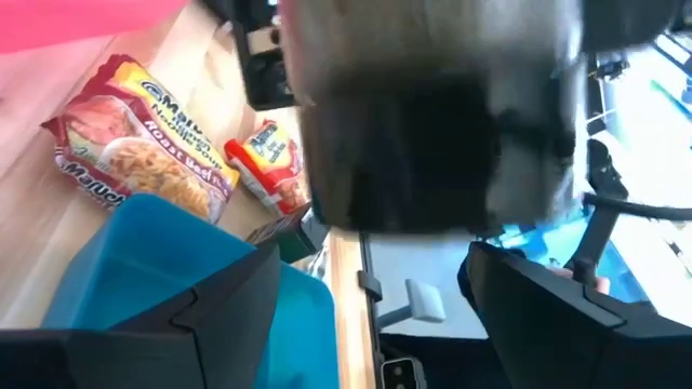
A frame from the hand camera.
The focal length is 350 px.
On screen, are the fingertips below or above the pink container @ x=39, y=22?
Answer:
below
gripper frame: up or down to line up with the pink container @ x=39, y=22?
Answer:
up
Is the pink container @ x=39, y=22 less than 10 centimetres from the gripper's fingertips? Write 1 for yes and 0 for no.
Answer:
0
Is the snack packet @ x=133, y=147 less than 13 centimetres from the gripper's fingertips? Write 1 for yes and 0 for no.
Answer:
0
